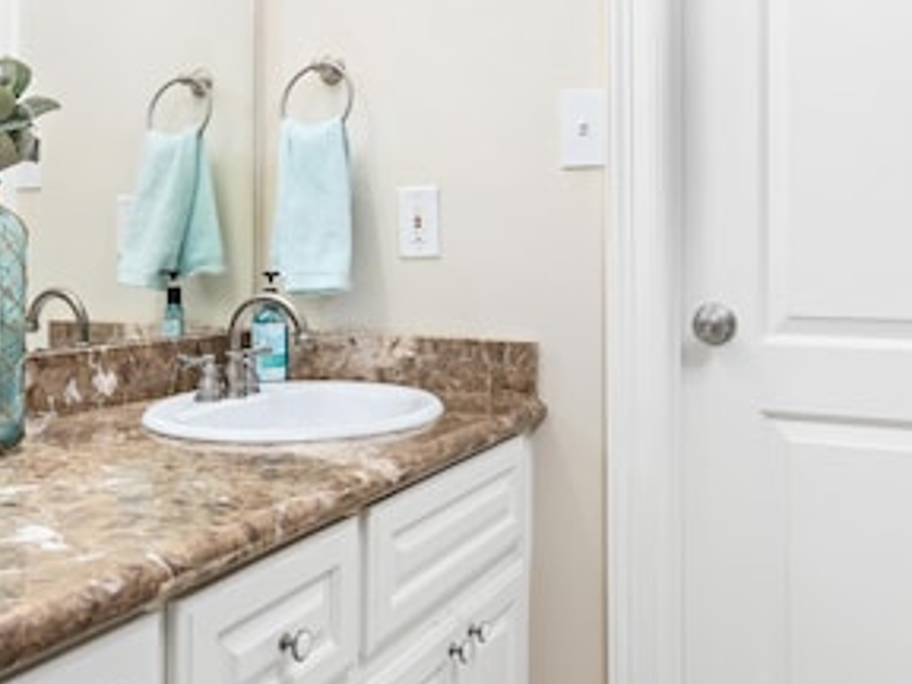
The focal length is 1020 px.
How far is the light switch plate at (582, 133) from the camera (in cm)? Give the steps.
Opposite edges: (581, 88), (584, 169)
Real size ≈ 12.7 cm
Apparent size = √((584 − 581)² + (169 − 88)²) = 81 px
Depth = focal length × real size ÷ apparent size = 1020 × 12.7 ÷ 81 = 159.9 cm
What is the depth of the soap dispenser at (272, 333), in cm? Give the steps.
Opposite edges: (269, 270), (269, 382)
Real size ≈ 19.6 cm
Apparent size = 382 − 270 = 112 px
Depth = focal length × real size ÷ apparent size = 1020 × 19.6 ÷ 112 = 178.5 cm
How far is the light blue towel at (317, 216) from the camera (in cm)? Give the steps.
Opposite edges: (311, 121), (311, 293)
Real size ≈ 29.9 cm
Apparent size = 293 − 121 = 172 px
Depth = focal length × real size ÷ apparent size = 1020 × 29.9 ÷ 172 = 177.3 cm
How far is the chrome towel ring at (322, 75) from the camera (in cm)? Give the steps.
Opposite edges: (279, 95), (354, 95)
Real size ≈ 13.5 cm
Apparent size = 354 − 279 = 75 px
Depth = focal length × real size ÷ apparent size = 1020 × 13.5 ÷ 75 = 183.6 cm
